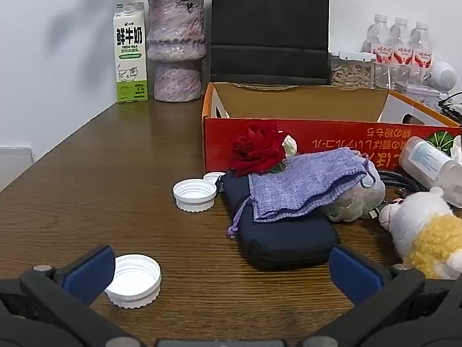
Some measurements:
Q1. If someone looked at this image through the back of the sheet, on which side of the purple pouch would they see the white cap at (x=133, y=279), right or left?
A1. right

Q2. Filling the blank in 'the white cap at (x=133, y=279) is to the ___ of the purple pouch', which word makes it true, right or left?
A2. left

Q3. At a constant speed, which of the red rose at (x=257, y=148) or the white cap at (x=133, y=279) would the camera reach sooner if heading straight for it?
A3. the white cap

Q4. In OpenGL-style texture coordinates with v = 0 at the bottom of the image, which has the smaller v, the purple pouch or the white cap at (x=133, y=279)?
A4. the white cap

